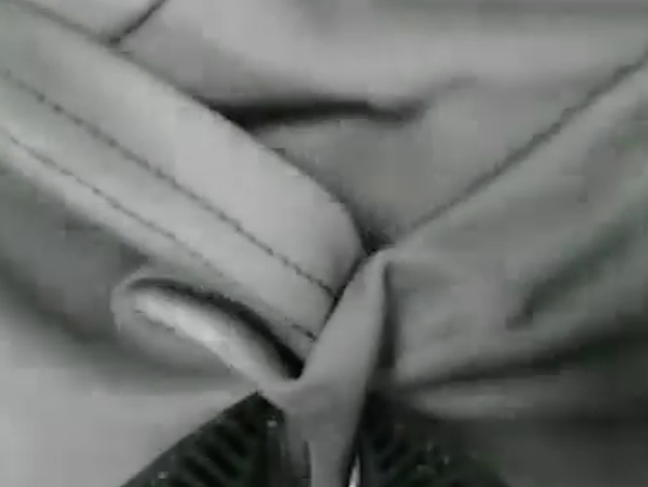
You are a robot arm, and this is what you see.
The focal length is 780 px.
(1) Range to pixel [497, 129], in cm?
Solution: Estimated at 14.2 cm.
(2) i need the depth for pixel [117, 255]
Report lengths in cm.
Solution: Somewhere near 15.7 cm.
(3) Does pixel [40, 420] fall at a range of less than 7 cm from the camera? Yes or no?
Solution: no
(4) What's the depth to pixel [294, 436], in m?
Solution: Maybe 0.141 m.
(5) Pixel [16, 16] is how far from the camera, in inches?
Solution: 5.6 in from the camera.
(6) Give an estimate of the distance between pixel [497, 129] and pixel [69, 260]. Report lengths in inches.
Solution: About 3.4 in apart.
